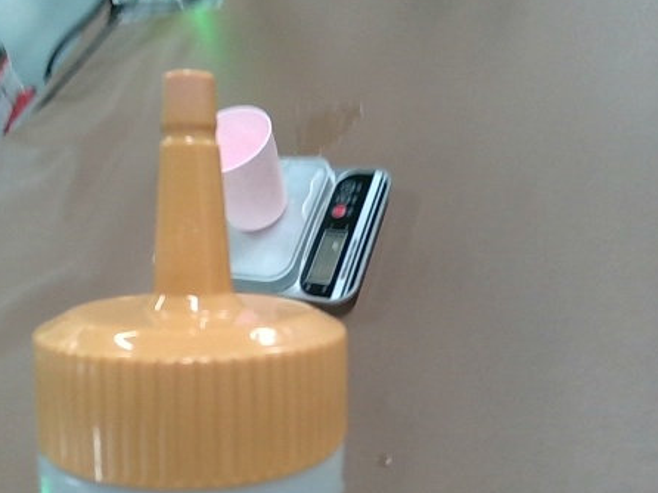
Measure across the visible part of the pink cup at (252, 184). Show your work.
True size: about 10.4 cm
Opposite edges: (242, 105), (259, 229)
Size in the image = sqrt((259 - 242)^2 + (229 - 105)^2) = 125 px
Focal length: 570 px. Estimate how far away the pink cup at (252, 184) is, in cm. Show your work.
Distance = focal length * true size / size in the image = 570 * 10.4 / 125 = 47.4 cm
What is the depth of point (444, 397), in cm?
40.9
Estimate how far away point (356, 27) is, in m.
0.693
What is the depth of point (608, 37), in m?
0.542
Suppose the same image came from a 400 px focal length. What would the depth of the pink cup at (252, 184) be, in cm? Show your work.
Distance = focal length * true size / size in the image = 400 * 10.4 / 125 = 33.3 cm
